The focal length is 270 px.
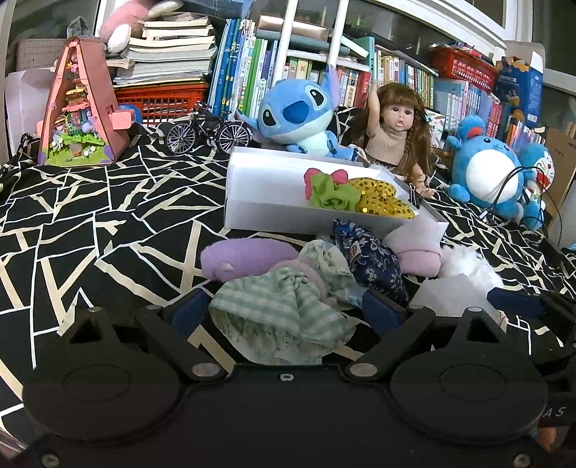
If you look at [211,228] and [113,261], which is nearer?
[113,261]

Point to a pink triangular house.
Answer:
[81,108]

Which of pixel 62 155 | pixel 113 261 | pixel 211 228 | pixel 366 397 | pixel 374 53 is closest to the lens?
pixel 366 397

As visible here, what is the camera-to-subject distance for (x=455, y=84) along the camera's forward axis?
0.58 metres

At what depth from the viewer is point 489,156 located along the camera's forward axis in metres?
0.48

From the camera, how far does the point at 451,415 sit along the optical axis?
0.121ft

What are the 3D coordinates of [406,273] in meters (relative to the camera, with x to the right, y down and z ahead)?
(0.122, 0.047, 0.252)

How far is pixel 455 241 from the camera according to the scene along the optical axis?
0.36 m

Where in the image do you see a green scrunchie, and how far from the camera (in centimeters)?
(333,193), 31.3 centimeters

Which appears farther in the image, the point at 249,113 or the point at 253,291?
the point at 249,113

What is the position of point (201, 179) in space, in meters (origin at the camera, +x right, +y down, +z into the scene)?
(-0.128, -0.072, 0.389)

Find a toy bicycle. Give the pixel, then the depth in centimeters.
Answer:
[209,128], 50.6 centimeters

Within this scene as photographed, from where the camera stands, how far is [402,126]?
0.49m

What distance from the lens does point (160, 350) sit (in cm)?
6.7

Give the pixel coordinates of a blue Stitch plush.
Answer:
[299,115]

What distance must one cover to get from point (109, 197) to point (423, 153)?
0.58m

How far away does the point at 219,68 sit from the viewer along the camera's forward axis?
0.48 metres

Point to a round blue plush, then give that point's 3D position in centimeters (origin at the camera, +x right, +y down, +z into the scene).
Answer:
[490, 173], at (47.1, -12.4, 48.0)

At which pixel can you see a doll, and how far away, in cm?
[394, 130], 50.6 cm

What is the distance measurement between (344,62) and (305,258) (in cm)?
54.4

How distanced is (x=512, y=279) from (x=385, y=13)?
85.5 centimetres

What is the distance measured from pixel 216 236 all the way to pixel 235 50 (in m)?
0.42

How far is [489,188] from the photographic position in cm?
48.9
